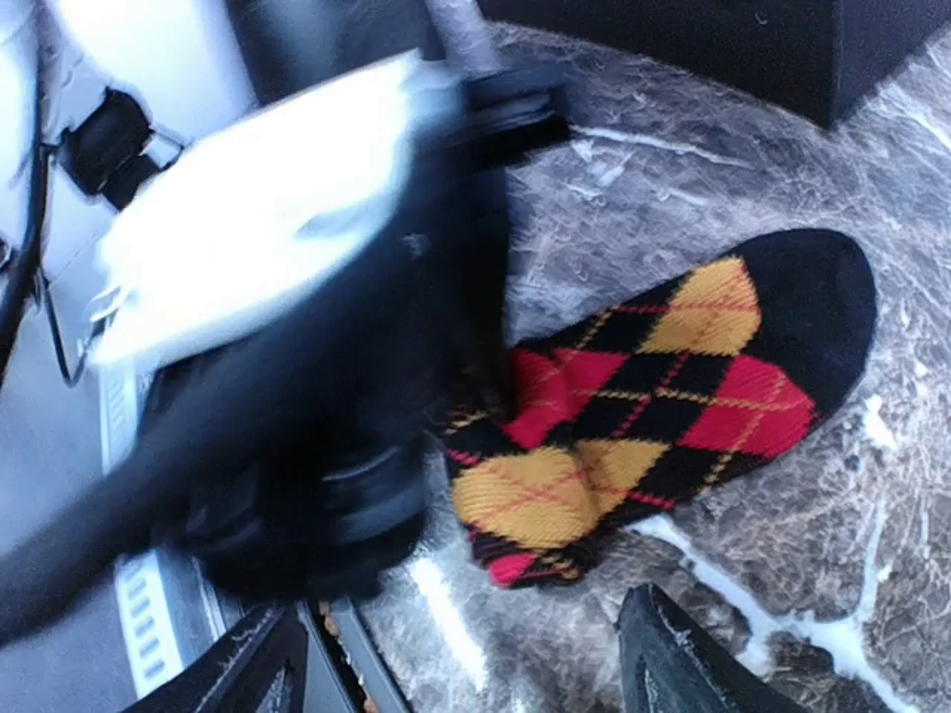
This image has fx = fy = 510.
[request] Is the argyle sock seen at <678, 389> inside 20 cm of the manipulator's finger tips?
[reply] Yes
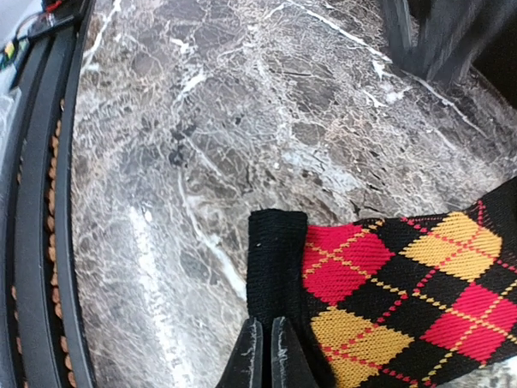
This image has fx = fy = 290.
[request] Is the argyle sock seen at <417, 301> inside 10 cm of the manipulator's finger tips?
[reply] Yes
